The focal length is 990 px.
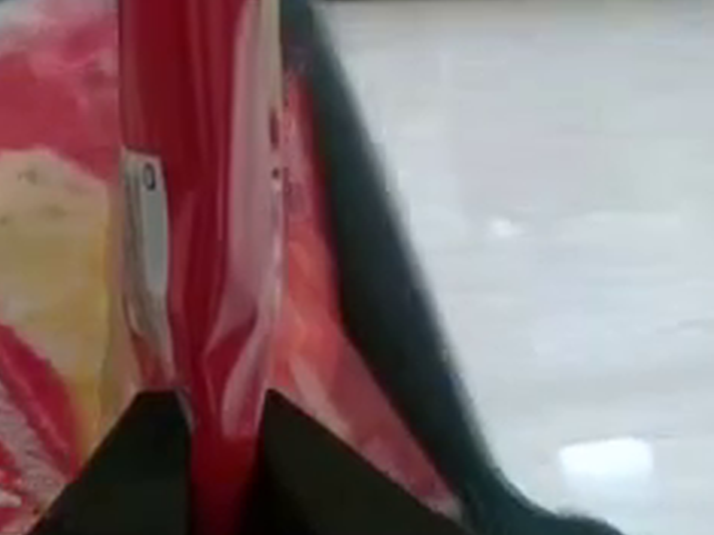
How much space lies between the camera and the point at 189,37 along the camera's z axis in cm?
8.5

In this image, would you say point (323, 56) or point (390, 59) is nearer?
point (323, 56)

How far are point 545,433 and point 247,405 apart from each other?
28.7cm

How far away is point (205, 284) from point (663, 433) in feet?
1.05

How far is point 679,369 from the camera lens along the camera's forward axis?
0.39m

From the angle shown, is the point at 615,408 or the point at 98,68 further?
the point at 615,408

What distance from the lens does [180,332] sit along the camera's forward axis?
0.09 meters

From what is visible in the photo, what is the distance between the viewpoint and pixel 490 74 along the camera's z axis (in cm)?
40.6

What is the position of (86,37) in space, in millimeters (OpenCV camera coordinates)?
(-66, -56, 233)

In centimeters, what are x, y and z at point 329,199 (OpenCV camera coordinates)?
(-0.9, -2.0, 29.2)

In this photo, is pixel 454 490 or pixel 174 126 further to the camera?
pixel 454 490

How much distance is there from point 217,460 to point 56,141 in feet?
0.50

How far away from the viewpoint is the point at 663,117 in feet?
1.41

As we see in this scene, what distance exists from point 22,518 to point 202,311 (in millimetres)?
126

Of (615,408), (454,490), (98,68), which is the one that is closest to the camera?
(98,68)

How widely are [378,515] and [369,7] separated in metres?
0.34

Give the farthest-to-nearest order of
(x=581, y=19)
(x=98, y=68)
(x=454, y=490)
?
(x=581, y=19) → (x=454, y=490) → (x=98, y=68)

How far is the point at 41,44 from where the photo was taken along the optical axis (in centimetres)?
22.9

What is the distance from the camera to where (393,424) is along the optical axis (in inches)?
10.31

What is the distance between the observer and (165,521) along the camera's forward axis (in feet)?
0.23

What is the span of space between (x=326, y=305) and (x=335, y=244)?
3.0cm

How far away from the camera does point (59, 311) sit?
0.20 m

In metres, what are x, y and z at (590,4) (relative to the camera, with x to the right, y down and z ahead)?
(0.092, -0.108, 0.435)
